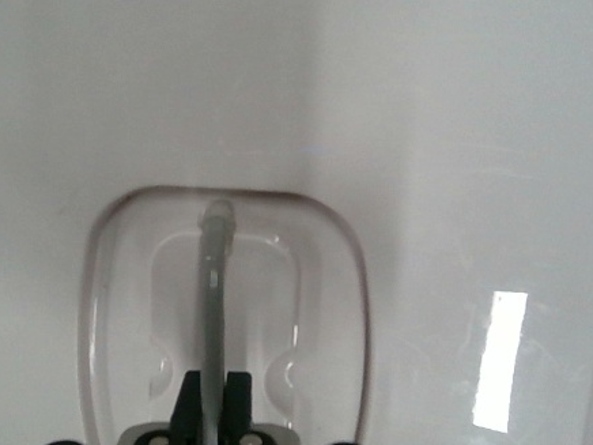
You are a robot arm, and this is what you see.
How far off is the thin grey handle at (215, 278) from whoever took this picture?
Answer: ~6.4 inches
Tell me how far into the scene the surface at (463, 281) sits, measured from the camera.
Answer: ~6.7 inches
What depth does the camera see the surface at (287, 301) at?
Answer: ~6.8 inches
